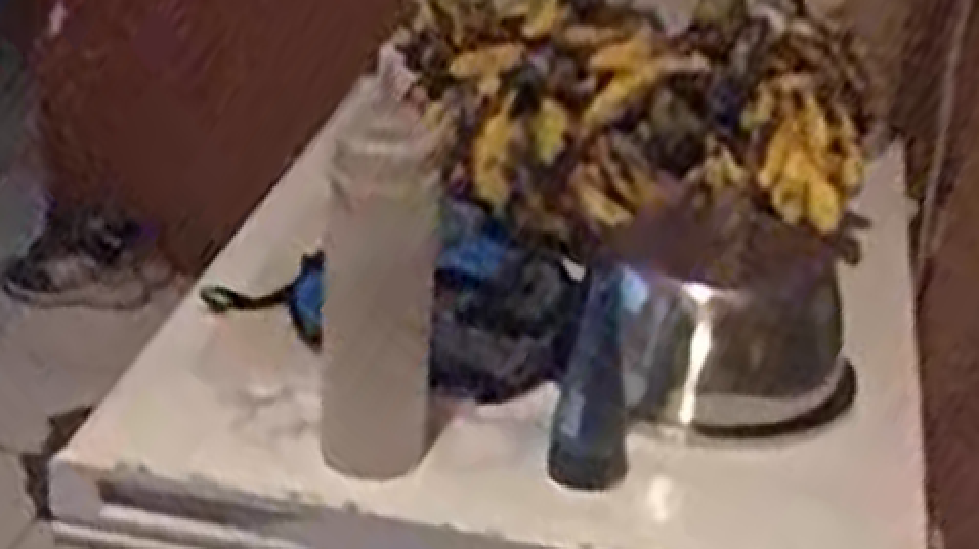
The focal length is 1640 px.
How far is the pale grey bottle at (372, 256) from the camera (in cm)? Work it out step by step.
Edges: (387, 96), (370, 482)
Actual size ≈ 22.9 cm
Size in the image = √((387 - 370)² + (482 - 96)²) = 386 px
Distance = focal length · actual size / size in the image = 1640 · 22.9 / 386 = 97.3 cm
